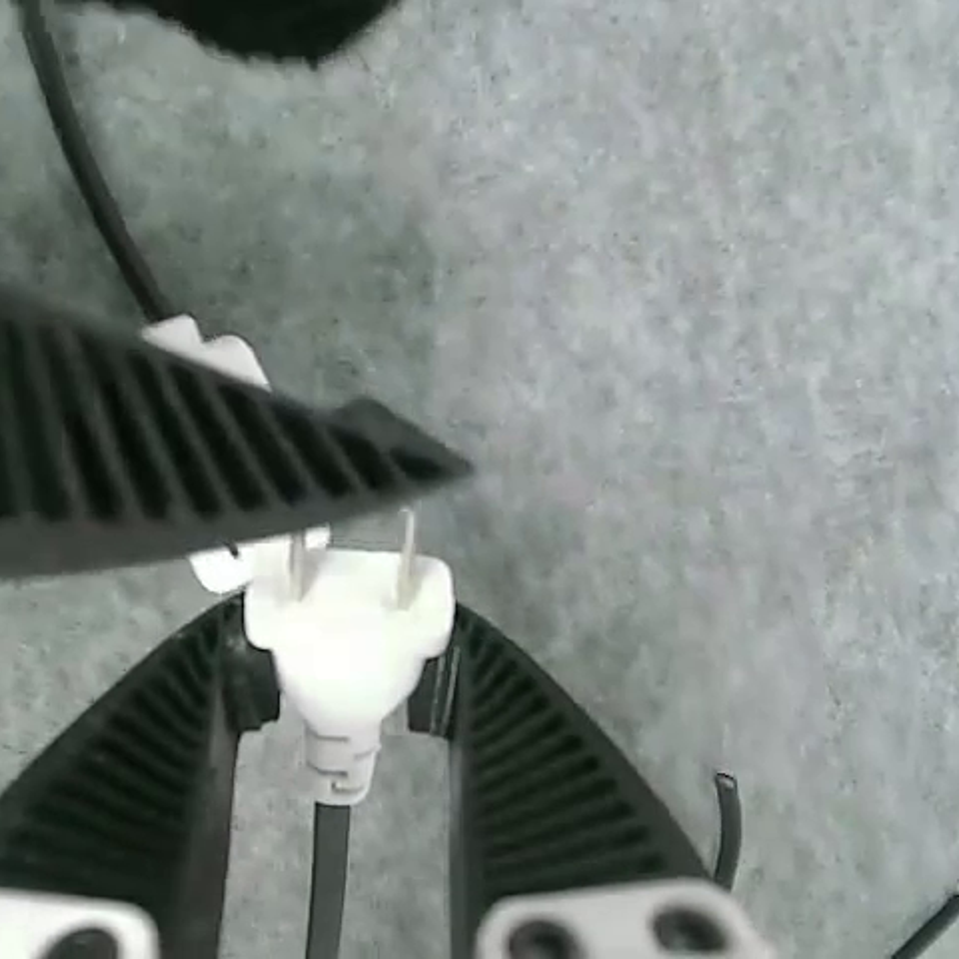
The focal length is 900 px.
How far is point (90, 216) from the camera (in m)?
0.194
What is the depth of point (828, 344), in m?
0.253
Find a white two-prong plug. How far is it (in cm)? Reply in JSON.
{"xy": [352, 620], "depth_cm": 11.0}
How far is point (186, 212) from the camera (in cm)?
20.0
